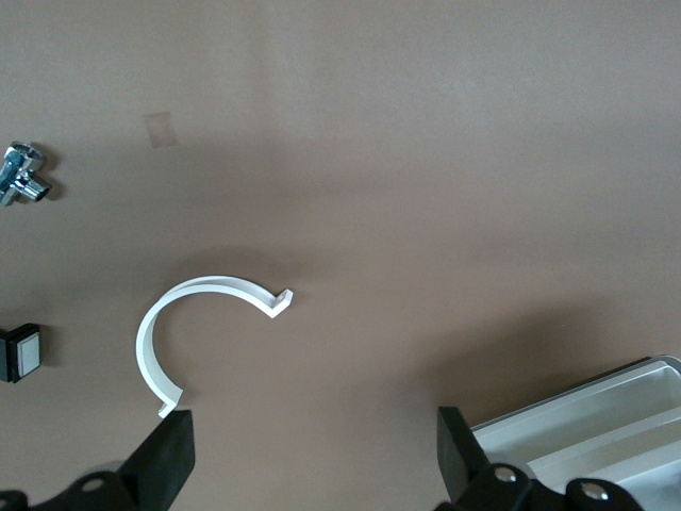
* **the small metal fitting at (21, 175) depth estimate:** 35.6 cm
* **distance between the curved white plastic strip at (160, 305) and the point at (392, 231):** 23.8 cm
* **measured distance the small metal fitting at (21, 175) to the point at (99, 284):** 11.7 cm
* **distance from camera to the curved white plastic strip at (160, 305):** 40.1 cm
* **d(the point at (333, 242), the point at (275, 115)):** 12.9 cm
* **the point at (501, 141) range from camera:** 38.4 cm
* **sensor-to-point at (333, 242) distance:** 40.8 cm
